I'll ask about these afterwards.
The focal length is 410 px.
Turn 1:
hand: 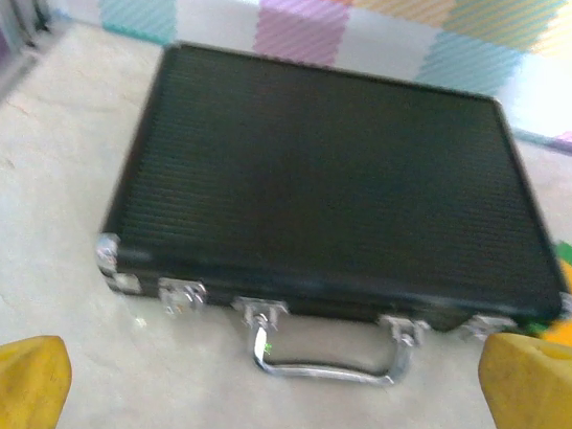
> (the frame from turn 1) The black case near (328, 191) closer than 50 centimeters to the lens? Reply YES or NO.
YES.
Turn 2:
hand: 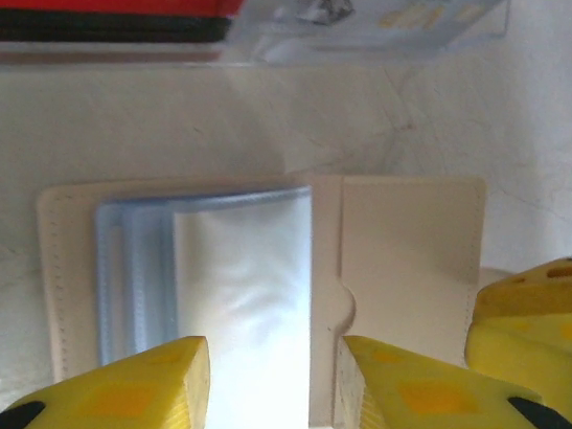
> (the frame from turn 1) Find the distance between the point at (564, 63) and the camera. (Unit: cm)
~39.3 centimeters.
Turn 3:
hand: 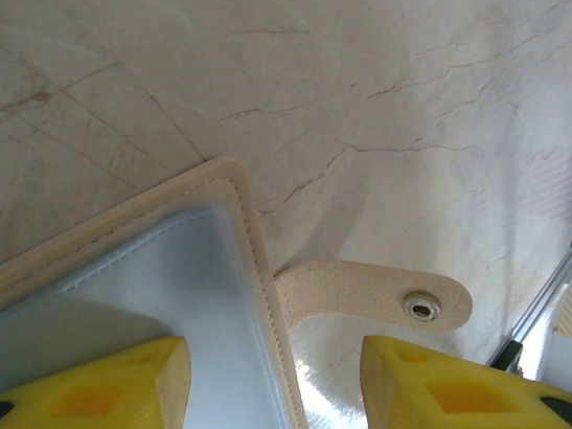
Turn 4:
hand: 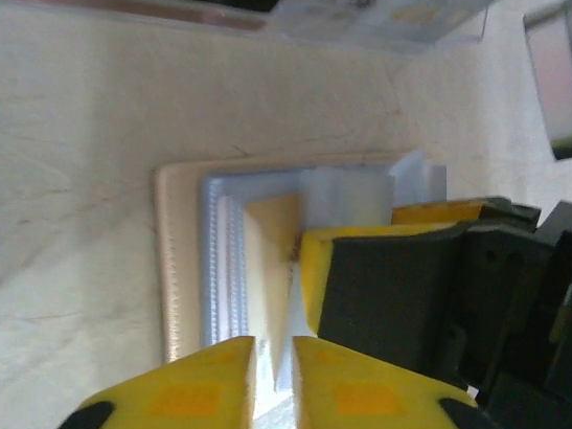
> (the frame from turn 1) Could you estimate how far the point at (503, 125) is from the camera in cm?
~34.4 centimeters.
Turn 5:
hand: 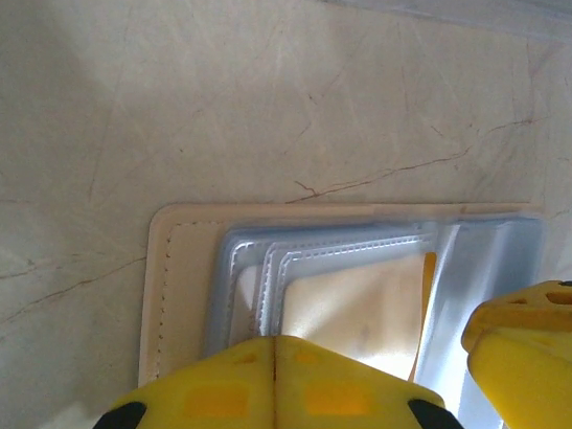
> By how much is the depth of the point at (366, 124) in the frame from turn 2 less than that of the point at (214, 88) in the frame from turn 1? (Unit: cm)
13.6 centimeters.
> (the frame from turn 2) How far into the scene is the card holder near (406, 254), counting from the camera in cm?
~17.1 centimeters.
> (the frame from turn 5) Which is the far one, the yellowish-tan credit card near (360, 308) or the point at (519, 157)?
The point at (519, 157).
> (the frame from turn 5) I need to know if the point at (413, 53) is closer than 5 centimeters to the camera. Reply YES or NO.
NO.
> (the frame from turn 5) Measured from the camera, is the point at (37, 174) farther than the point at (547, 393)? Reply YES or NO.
NO.
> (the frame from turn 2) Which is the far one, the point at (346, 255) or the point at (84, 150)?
The point at (346, 255).
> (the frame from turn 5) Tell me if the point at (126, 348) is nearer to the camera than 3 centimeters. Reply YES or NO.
NO.
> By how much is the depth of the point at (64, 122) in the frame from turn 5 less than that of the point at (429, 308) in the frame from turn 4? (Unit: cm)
4.9 centimeters.
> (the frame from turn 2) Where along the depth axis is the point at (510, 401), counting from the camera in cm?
~6.4 centimeters.
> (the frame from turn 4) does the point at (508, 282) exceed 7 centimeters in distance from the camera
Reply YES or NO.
YES.
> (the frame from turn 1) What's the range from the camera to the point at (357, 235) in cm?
~25.7 centimeters.
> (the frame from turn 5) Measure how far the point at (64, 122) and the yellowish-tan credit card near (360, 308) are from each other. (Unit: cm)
~8.7 centimeters.
